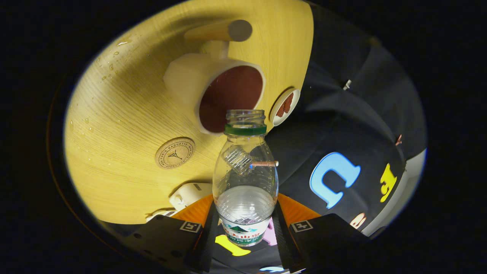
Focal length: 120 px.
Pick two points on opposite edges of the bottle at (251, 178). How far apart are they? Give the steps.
Actual span ~ 5.2 cm
Opposite edges: (213, 178), (278, 178)
Apparent span = 278 - 213 = 65 px
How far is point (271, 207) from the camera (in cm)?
9.2
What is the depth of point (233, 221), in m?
0.089
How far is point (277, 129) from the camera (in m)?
0.698
